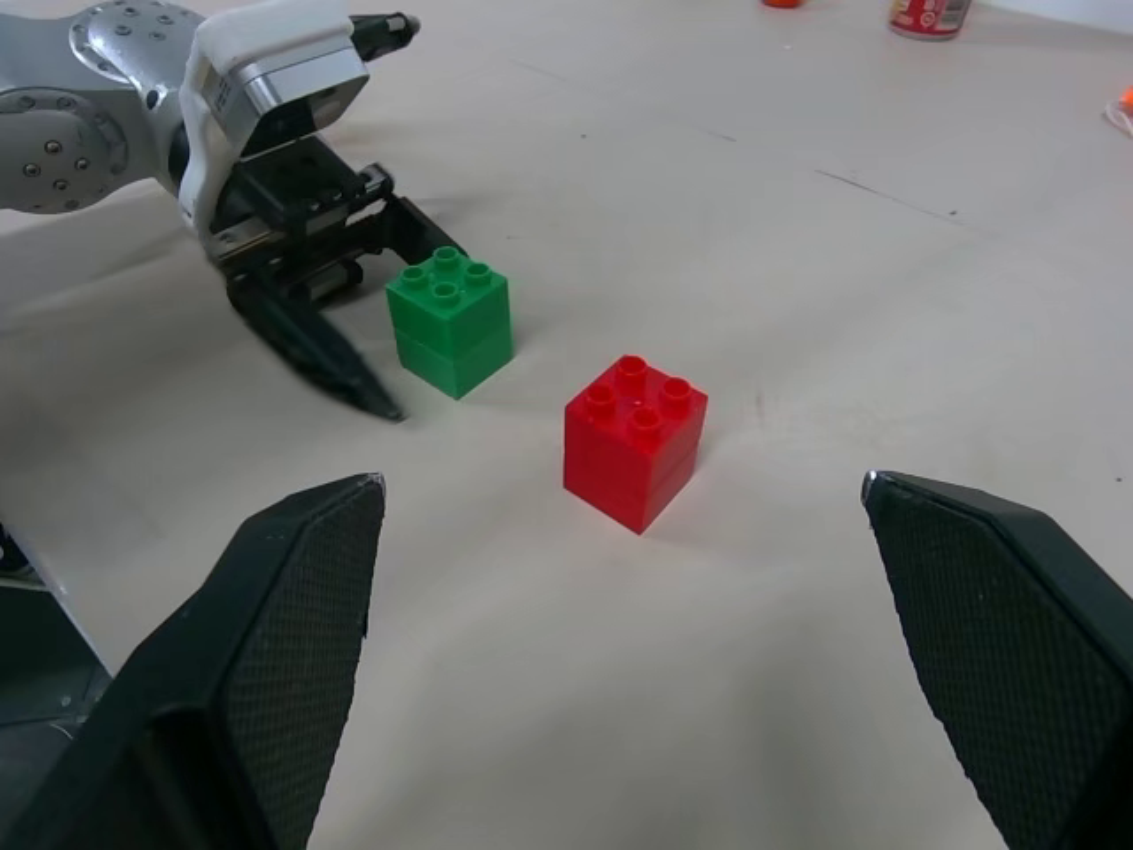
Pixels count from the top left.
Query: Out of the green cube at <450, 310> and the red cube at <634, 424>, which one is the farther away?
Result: The green cube is further away.
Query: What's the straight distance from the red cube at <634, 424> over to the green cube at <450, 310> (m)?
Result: Just about 0.078 m.
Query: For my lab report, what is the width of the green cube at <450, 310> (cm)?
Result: roughly 4.0 cm
